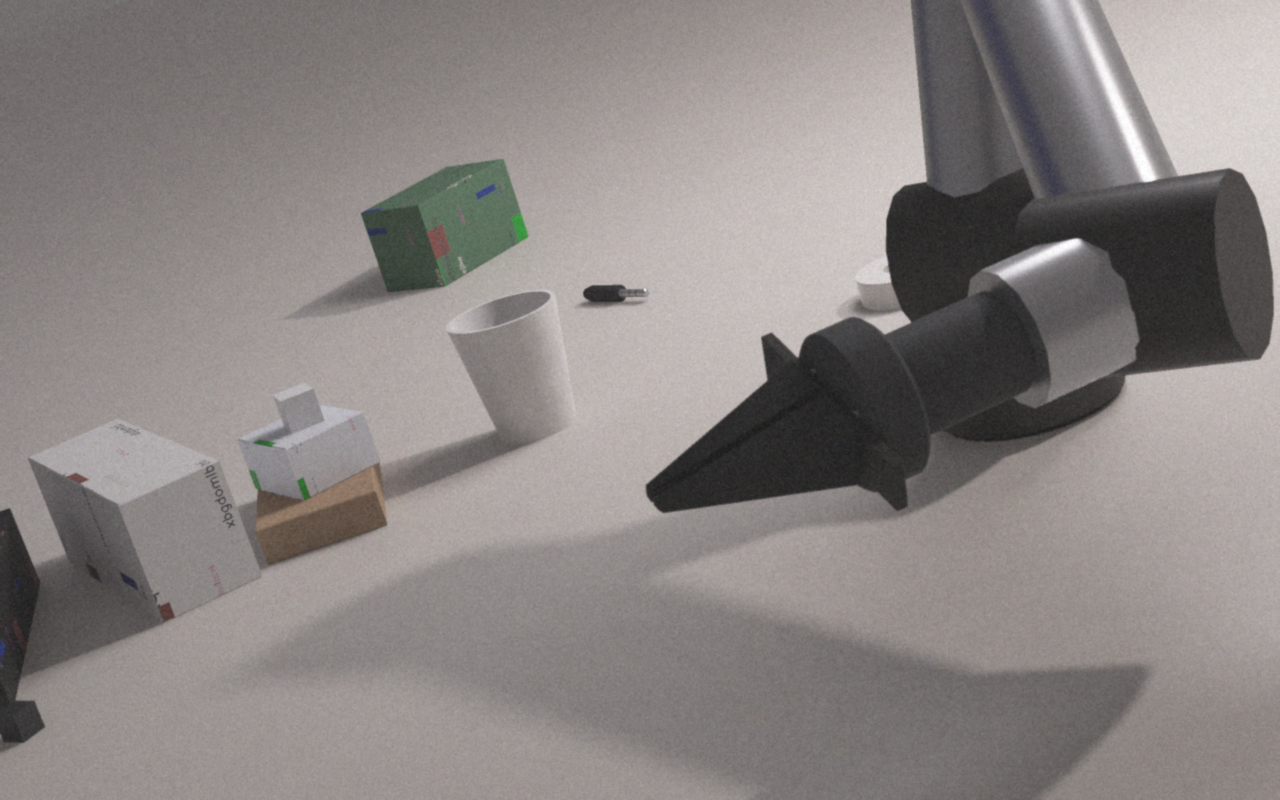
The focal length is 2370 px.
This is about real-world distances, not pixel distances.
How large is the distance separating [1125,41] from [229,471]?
3.070 ft

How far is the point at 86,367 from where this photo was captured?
7.042ft

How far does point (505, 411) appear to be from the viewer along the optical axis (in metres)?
1.535

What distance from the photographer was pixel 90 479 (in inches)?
57.84

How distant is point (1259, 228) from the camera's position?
1.027 metres

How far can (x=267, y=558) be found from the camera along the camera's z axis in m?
1.462

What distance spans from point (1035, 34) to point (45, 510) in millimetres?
914

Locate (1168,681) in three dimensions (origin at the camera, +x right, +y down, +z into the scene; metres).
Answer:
(0.218, 0.116, 0.977)

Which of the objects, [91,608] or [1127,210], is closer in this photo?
[1127,210]

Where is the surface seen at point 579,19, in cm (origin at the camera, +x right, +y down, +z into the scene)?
(-8.4, -53.1, 330.4)

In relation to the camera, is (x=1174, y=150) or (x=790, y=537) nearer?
(x=790, y=537)

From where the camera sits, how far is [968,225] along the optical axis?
126.7 cm

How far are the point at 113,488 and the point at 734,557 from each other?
41.4cm

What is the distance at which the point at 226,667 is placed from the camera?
1.318m

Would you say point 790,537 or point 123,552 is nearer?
point 790,537

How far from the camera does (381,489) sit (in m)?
1.521

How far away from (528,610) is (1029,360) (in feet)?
1.243

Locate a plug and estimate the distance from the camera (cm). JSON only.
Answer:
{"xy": [612, 293], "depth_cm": 180.1}
